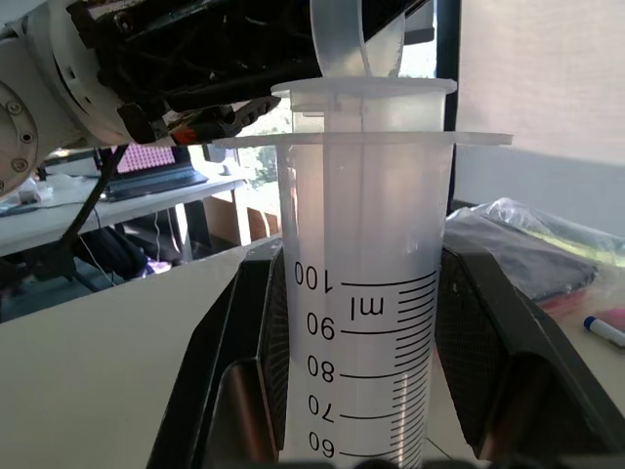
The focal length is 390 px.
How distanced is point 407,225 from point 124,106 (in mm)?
81

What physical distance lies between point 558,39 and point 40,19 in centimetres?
82.3

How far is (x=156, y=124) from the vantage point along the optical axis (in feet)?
0.348

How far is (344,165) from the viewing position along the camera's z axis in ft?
0.230

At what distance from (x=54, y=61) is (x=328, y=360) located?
14.5 cm

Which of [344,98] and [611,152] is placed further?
[611,152]

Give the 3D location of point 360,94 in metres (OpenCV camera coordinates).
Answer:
(0.009, -0.025, 0.069)

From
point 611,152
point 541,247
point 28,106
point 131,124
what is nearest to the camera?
point 131,124

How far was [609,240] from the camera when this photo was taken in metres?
0.425

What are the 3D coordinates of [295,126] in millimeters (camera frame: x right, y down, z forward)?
(-3, -21, 77)

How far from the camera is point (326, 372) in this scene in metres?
0.083

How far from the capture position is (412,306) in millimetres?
78

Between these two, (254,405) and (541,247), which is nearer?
(254,405)

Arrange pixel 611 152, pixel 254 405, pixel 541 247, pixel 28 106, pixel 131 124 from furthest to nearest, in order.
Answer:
1. pixel 611 152
2. pixel 541 247
3. pixel 28 106
4. pixel 131 124
5. pixel 254 405

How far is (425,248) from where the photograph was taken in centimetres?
7.6

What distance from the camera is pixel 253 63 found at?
0.091m

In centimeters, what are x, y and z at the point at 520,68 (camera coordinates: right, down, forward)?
(42.5, -33.1, 77.4)

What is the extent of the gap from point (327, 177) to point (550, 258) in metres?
0.433

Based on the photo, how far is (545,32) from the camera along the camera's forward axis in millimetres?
708

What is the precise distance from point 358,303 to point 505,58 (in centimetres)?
90.4

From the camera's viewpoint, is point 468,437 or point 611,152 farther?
point 611,152

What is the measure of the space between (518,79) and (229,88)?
2.837 feet

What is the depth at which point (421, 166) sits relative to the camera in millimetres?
72
